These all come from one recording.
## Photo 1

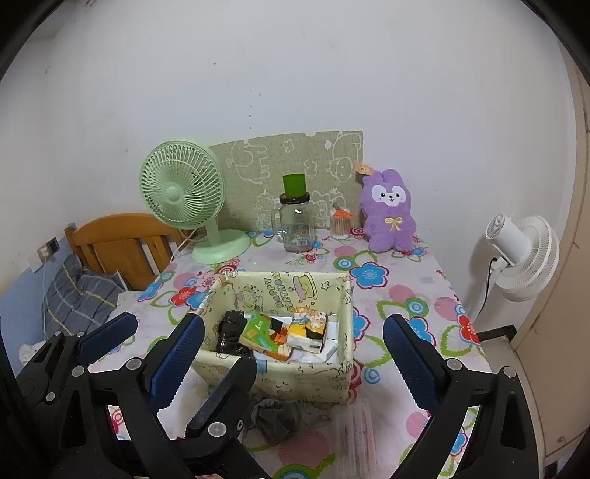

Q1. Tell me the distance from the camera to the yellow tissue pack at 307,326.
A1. 29.4 cm

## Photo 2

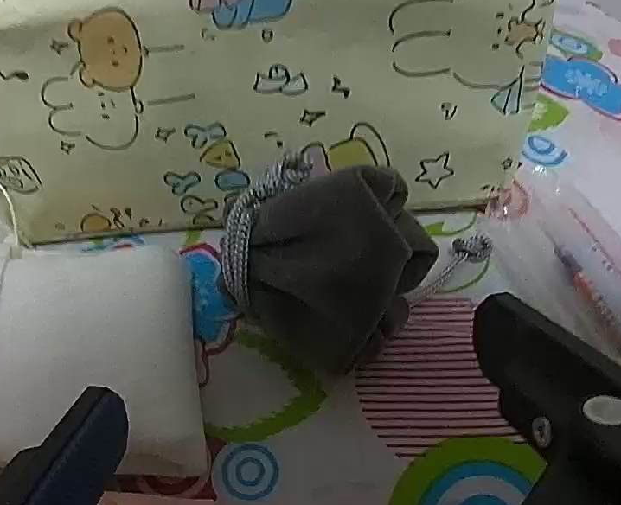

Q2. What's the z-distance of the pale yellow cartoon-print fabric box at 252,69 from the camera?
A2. 14.4 cm

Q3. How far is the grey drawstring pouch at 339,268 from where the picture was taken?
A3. 13.2 cm

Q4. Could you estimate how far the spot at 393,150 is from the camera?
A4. 17.1 cm

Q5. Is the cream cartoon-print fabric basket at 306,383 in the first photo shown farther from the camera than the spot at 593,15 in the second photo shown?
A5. No

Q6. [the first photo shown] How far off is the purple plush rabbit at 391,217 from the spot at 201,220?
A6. 44.7 cm

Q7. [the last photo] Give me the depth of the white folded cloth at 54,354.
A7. 12.5 cm

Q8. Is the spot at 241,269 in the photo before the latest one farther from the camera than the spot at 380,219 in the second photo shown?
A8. Yes

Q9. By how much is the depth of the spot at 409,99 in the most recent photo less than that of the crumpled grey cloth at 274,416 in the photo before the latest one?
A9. 3.1 cm

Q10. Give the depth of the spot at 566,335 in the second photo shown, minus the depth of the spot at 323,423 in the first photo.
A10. -13.3 cm

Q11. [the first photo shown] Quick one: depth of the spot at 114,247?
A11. 80.3 cm

